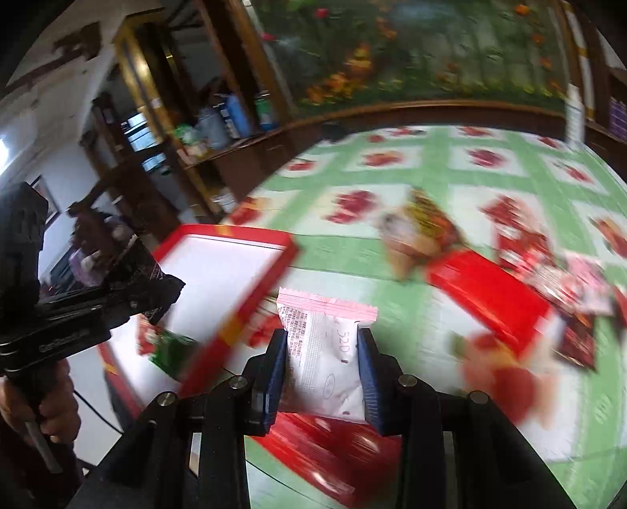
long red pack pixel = x=490, y=296
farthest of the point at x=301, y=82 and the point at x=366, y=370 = the point at x=301, y=82
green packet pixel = x=170, y=352
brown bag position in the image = x=418, y=232
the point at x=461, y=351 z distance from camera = 14.5 centimetres
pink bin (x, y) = not in view
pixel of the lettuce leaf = not in frame
